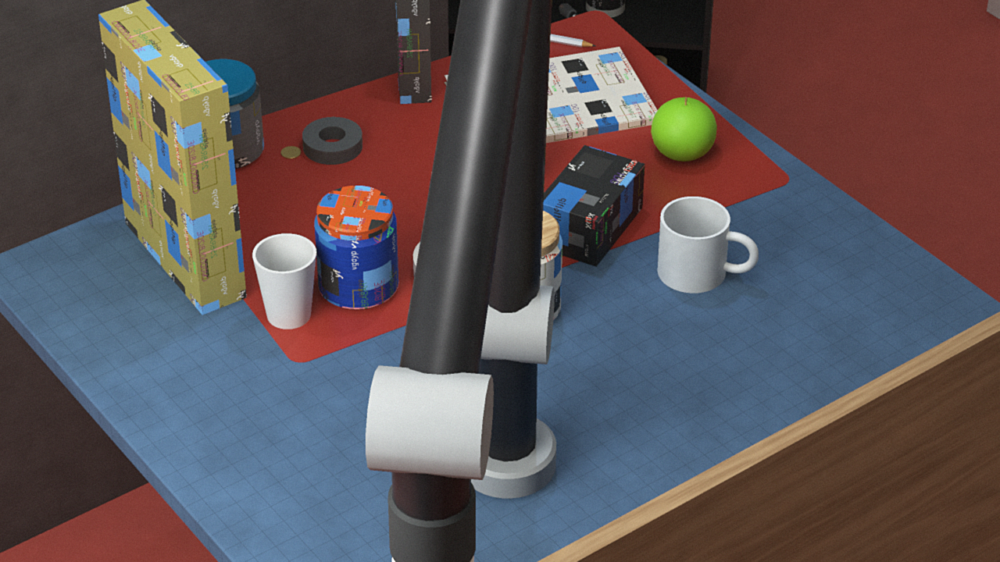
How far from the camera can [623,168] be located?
2.59 meters

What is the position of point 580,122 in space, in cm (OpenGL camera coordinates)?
(9.7, 19.2, -275.2)

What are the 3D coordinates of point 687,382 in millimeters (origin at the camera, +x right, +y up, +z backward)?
(198, -108, -2408)

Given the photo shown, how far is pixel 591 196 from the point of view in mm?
2549

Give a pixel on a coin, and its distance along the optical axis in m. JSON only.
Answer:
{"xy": [291, 152], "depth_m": 2.719}

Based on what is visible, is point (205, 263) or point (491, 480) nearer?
point (491, 480)

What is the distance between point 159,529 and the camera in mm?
3367

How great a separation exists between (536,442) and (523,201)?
301 millimetres

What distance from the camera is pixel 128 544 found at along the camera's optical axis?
3343mm

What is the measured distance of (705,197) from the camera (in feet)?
8.71

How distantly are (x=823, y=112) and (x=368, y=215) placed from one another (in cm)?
190.9

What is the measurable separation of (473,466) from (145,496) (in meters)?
1.91

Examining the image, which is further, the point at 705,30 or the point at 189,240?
the point at 705,30

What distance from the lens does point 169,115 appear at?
7.711ft

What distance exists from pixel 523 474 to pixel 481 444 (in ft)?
2.19

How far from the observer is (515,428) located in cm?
223.7

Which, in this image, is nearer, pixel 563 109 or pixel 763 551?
pixel 763 551

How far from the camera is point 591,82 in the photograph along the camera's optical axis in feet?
9.24
